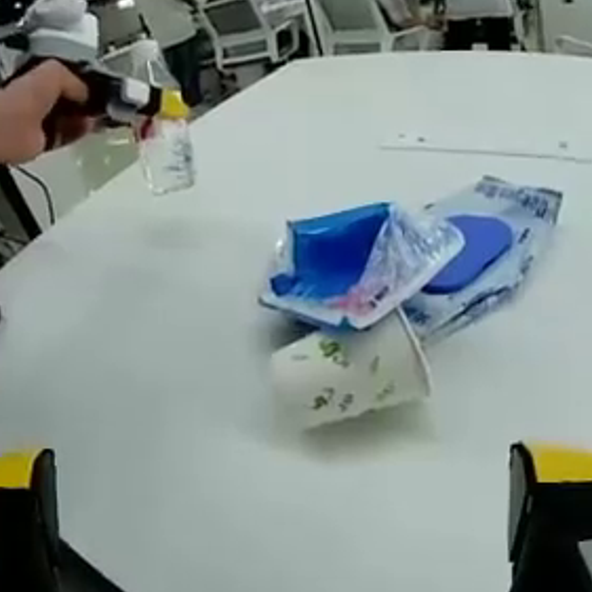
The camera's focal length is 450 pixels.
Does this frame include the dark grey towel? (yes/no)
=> no
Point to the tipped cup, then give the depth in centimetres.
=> (348, 373), 23.5 cm
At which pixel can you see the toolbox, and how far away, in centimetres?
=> I can't see the toolbox here.
